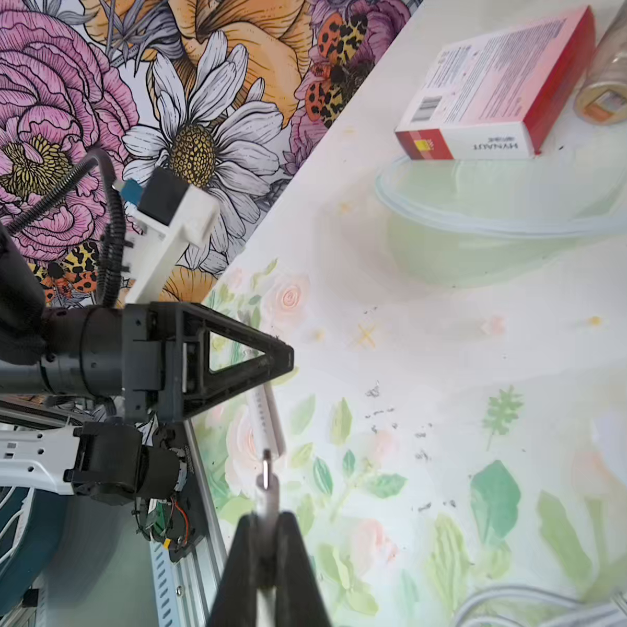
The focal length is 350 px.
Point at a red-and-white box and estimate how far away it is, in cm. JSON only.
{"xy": [485, 107], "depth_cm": 32.0}
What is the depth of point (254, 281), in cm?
55.0
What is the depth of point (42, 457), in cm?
39.0
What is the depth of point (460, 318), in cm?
31.5
